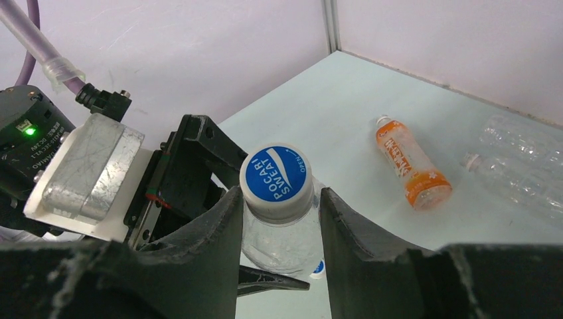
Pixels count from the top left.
### What distance separates the white cap at pixel (276, 174) from the camera, in cm? Digits only.
10.9

### Distance of the orange-labelled bottle at pixel (427, 185) from the gripper fingertips, in cm? Digits only.
36.2

### Where does the white cap at pixel (276, 174) sit laterally compared with the fingertips, in cm?
left 0.2

